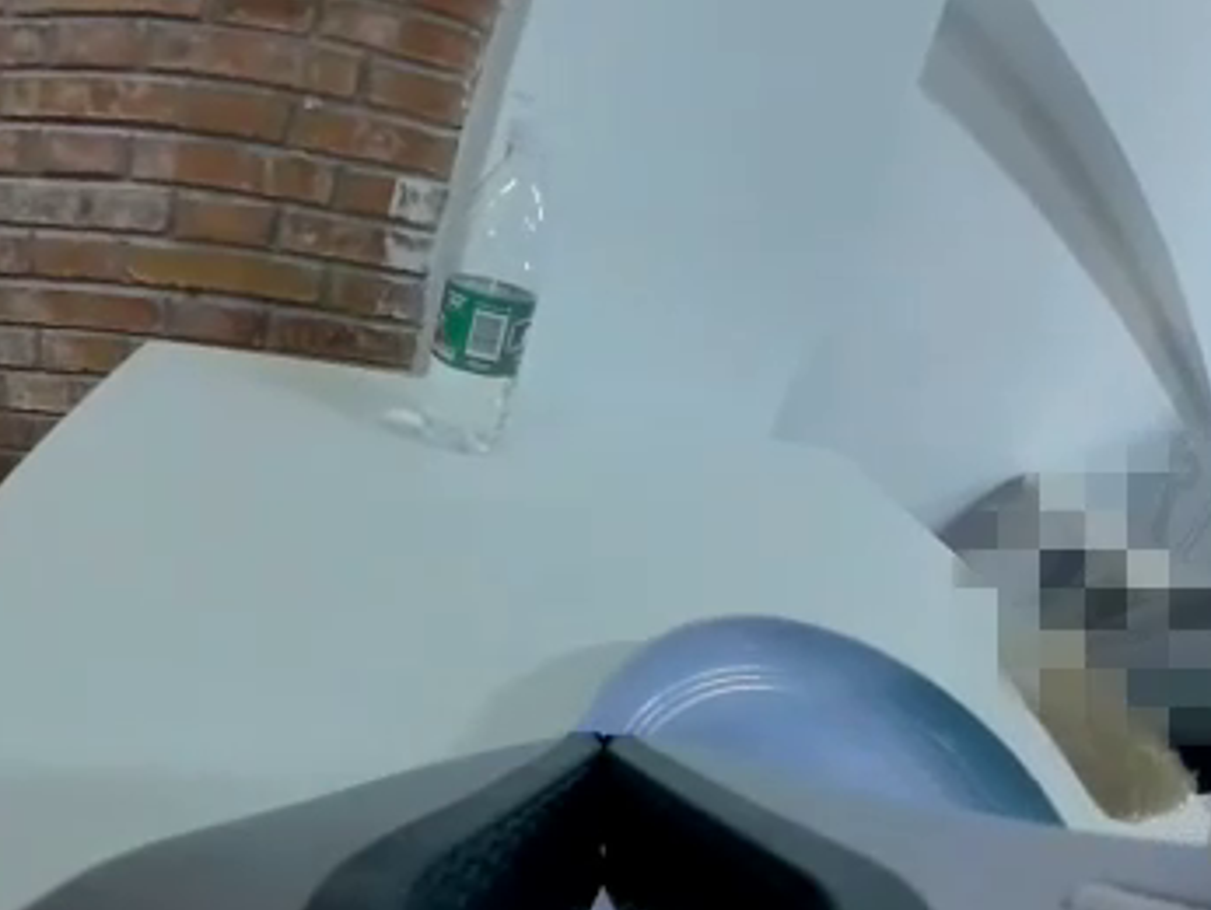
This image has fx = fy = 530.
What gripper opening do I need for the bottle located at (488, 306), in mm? 57 millimeters.
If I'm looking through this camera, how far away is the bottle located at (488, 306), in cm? 32.3 centimeters.
